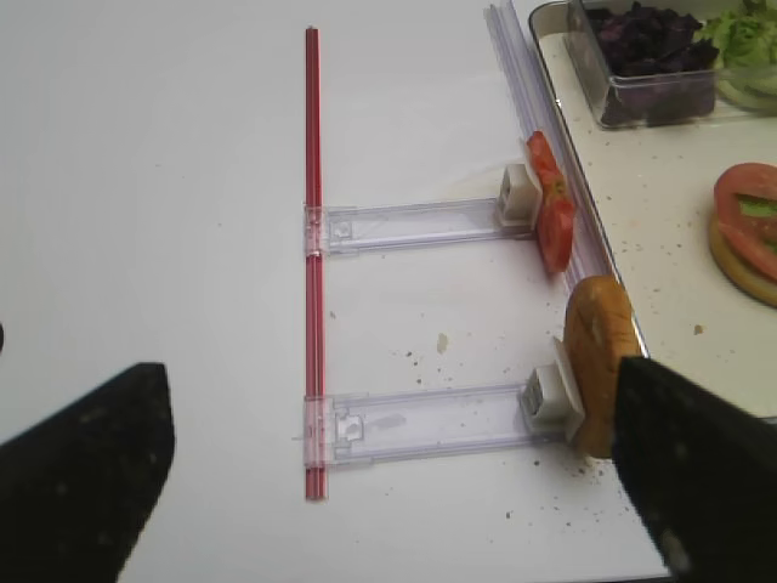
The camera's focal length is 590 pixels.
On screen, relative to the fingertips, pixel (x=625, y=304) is higher.
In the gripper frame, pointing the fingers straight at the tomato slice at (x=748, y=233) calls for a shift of 22 centimeters right and 5 centimeters down.
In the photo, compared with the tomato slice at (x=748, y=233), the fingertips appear lower.
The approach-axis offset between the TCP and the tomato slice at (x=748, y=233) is 24 centimeters.
